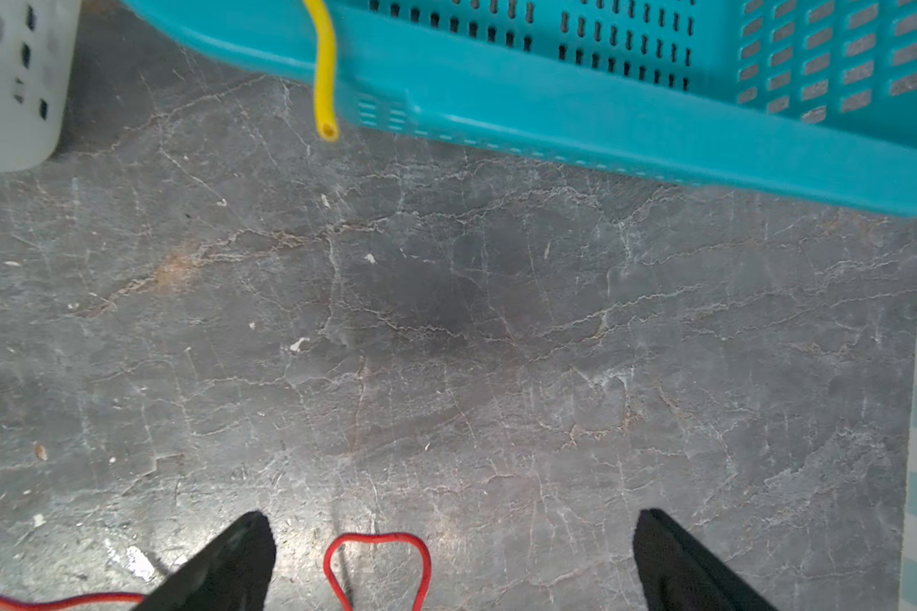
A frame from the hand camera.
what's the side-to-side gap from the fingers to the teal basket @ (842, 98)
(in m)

0.160 metres to the right

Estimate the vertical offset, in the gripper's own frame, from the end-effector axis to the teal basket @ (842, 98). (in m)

0.095 metres up

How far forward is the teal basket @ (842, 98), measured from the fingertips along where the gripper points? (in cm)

approximately 12.0 centimetres

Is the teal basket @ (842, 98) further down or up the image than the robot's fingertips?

up

